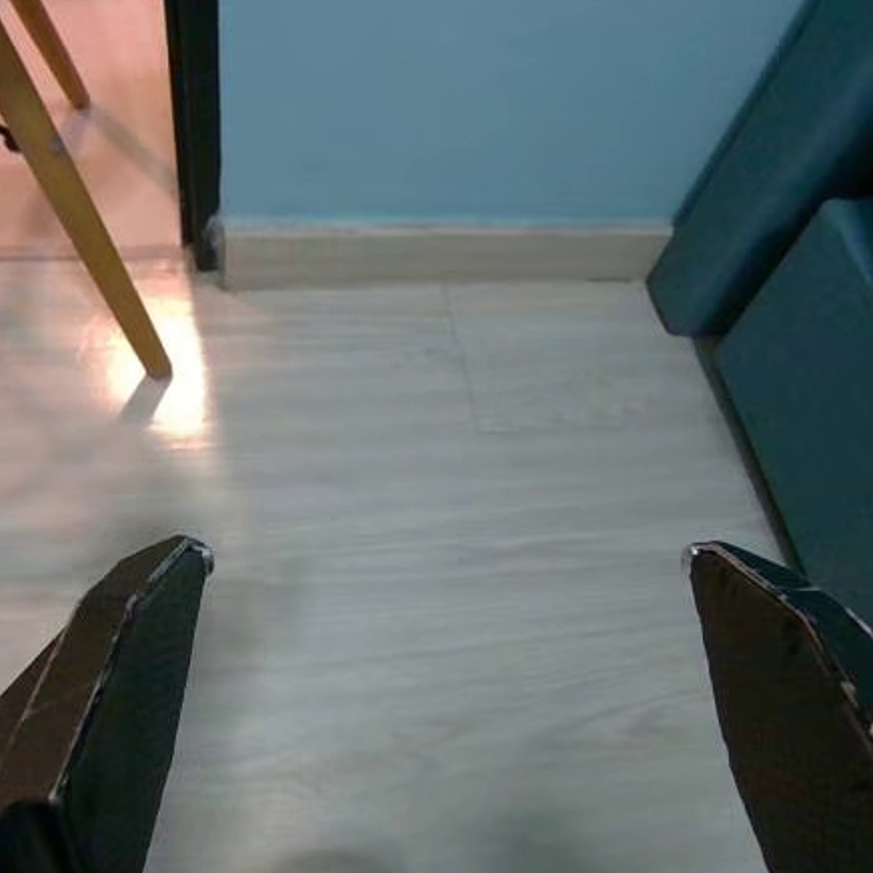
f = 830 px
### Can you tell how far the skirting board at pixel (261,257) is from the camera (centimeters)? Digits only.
82.7

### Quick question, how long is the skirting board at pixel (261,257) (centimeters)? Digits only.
46.7

